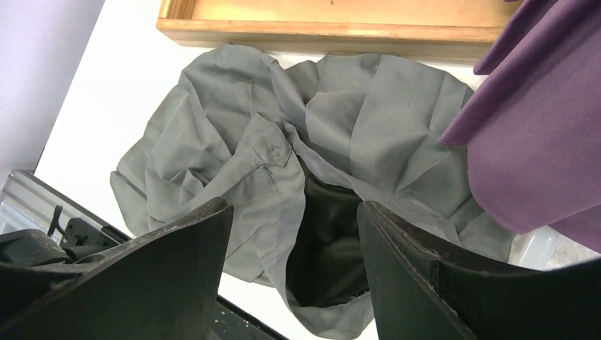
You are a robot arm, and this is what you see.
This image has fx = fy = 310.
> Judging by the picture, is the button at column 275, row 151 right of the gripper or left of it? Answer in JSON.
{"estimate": "left"}
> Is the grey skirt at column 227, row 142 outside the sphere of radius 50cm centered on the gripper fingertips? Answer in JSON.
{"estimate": false}
